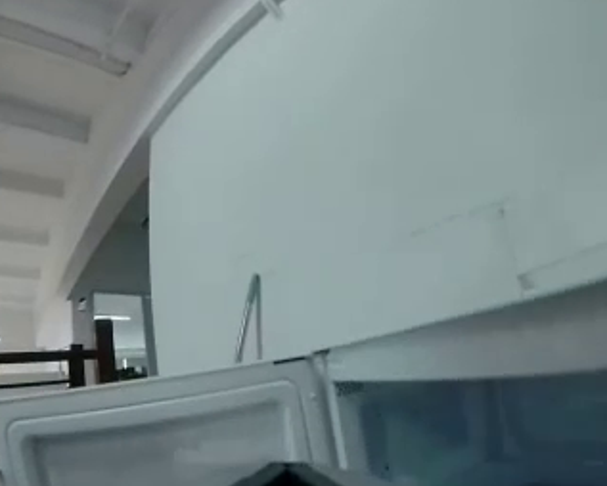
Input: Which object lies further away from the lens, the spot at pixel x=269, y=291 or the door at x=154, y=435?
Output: The spot at pixel x=269, y=291.
